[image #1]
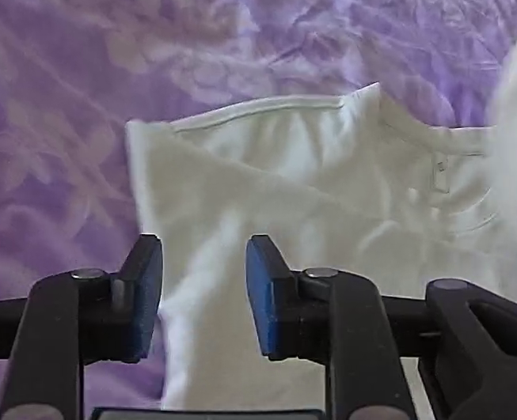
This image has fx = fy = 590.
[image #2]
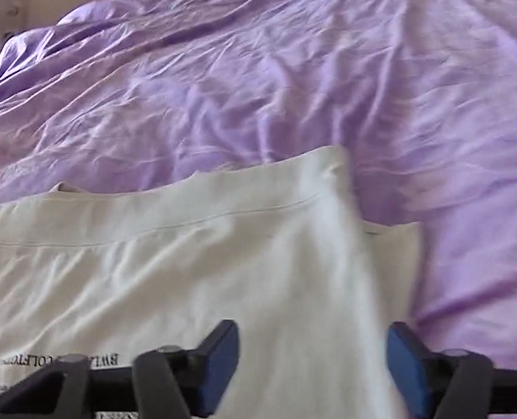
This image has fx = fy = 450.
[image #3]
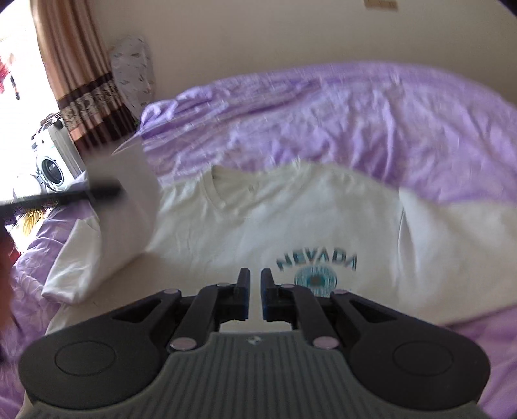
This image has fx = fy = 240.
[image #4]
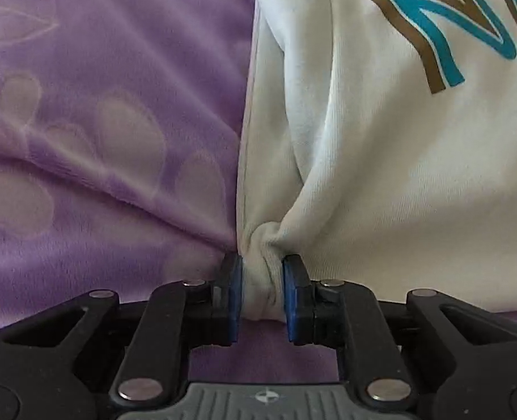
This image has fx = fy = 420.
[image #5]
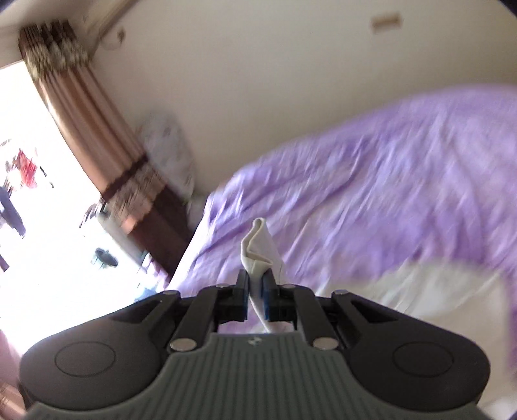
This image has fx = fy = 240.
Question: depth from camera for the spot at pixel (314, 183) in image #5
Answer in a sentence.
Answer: The spot at pixel (314, 183) in image #5 appears at a camera distance of 28.2 in.

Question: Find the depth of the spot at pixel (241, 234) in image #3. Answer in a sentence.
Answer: In camera coordinates, the spot at pixel (241, 234) in image #3 has a depth of 13.4 in.

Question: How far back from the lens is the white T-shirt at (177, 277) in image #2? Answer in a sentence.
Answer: The z-distance from the camera to the white T-shirt at (177, 277) in image #2 is 13.2 in.

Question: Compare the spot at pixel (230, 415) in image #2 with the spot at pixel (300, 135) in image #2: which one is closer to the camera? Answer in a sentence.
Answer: Between the spot at pixel (230, 415) in image #2 and the spot at pixel (300, 135) in image #2, the one more in the foreground is the spot at pixel (230, 415) in image #2.

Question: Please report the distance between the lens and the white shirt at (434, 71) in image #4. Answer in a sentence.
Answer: The scene depth at the white shirt at (434, 71) in image #4 is 6.2 in.

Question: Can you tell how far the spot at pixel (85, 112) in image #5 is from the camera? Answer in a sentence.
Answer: The z-distance from the camera to the spot at pixel (85, 112) in image #5 is 50.5 in.

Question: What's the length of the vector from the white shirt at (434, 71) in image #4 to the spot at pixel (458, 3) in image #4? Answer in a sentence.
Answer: In the real scene, the white shirt at (434, 71) in image #4 and the spot at pixel (458, 3) in image #4 are separated by 2.2 in, point to point.

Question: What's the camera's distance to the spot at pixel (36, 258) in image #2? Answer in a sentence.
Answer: The z-distance from the camera to the spot at pixel (36, 258) in image #2 is 15.7 in.

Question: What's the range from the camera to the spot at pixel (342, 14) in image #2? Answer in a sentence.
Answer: The scene depth at the spot at pixel (342, 14) in image #2 is 25.3 in.

